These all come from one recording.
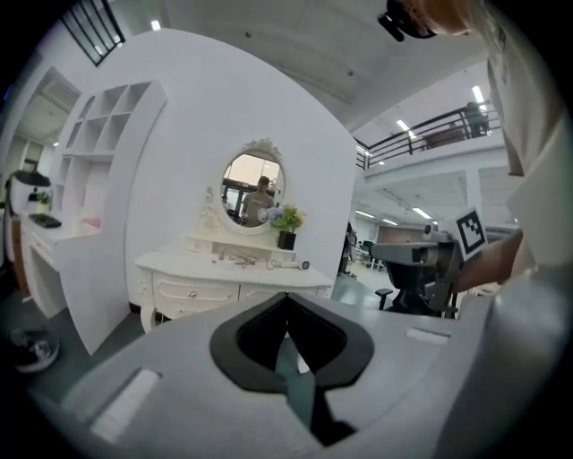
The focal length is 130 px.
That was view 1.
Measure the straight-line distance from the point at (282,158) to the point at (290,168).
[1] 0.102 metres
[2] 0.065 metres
[1]
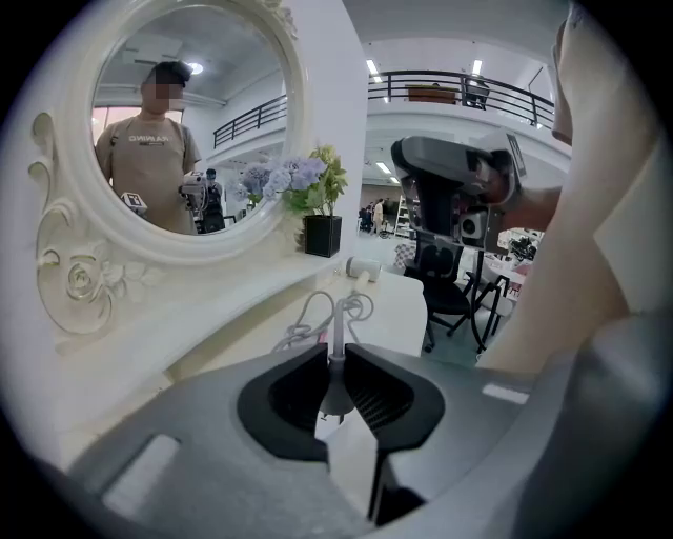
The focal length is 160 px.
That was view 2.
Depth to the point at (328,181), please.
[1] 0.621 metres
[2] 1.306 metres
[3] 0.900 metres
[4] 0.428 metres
[4]
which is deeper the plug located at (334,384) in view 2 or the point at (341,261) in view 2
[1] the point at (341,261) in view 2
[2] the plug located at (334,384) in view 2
[1]
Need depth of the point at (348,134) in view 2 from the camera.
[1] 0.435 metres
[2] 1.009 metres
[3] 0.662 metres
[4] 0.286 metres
[3]
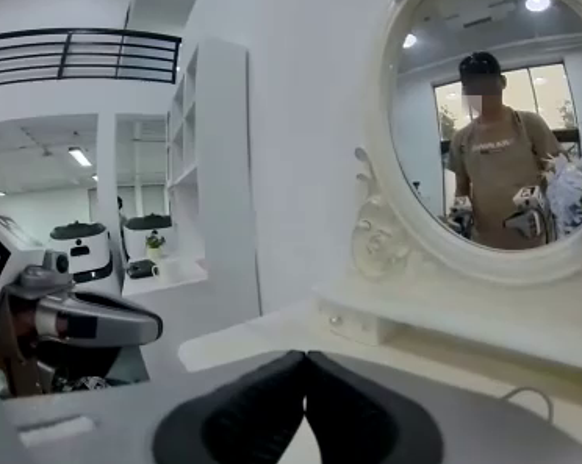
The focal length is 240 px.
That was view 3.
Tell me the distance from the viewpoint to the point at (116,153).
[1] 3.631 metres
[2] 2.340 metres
[2]
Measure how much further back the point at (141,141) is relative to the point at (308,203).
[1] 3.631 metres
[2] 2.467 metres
[2]
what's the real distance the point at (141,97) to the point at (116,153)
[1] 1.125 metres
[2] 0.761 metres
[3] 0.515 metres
[2]
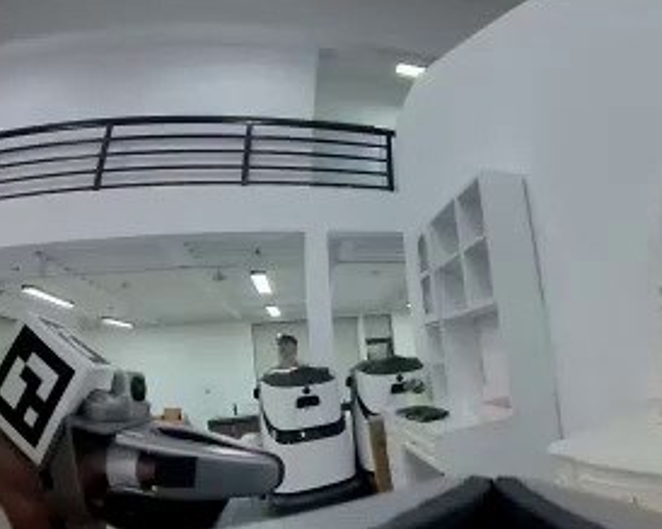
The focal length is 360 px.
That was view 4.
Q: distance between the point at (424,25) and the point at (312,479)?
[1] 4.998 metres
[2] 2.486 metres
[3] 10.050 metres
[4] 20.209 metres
[1]
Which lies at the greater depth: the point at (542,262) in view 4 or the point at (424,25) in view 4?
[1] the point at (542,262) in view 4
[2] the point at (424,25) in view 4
[2]
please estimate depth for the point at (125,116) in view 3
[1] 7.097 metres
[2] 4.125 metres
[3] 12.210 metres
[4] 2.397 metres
[4]
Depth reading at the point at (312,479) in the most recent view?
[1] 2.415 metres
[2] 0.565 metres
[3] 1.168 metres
[1]
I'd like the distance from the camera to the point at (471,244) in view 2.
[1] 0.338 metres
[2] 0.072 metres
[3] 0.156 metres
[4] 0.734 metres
[3]
